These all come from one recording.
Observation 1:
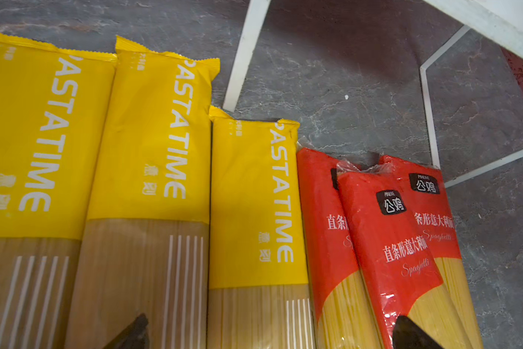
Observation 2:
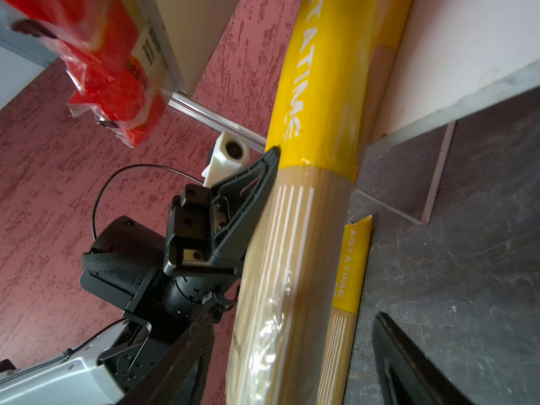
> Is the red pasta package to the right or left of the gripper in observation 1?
right
